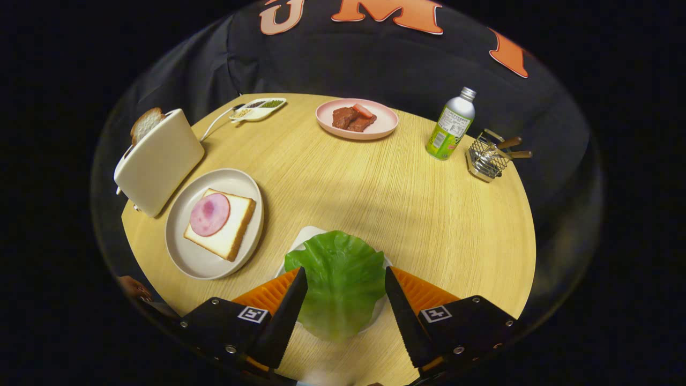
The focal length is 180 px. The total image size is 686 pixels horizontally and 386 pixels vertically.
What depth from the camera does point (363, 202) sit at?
265 millimetres

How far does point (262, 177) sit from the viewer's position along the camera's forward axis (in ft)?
0.934

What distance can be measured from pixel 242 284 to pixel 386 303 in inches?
7.55

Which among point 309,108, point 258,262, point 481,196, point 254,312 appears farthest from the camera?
point 309,108

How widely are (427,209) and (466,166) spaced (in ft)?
0.648

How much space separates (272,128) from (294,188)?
0.748 feet

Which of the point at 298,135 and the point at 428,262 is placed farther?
the point at 298,135

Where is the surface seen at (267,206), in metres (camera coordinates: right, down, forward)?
(-0.125, 0.012, 0.253)

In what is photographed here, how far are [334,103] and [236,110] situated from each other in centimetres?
33.1

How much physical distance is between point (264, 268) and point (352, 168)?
232 mm

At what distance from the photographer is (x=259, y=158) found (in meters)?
0.311

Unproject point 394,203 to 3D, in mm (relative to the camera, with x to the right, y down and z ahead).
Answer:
(72, 7, 267)

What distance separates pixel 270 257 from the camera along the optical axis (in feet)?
0.688

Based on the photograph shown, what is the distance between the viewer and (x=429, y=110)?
49.2 cm

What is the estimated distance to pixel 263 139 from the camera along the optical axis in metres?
0.347

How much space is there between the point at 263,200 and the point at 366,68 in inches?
23.16

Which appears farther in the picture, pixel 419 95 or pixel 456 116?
pixel 419 95

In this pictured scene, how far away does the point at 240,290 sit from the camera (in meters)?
0.175

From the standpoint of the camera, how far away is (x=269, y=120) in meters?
0.398

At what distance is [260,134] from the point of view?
358 millimetres

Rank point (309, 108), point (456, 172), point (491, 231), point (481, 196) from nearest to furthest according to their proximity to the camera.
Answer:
point (491, 231) → point (481, 196) → point (456, 172) → point (309, 108)

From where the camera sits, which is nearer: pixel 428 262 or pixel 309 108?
pixel 428 262

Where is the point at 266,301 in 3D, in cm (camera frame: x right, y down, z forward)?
(-5.1, 7.2, 8.3)
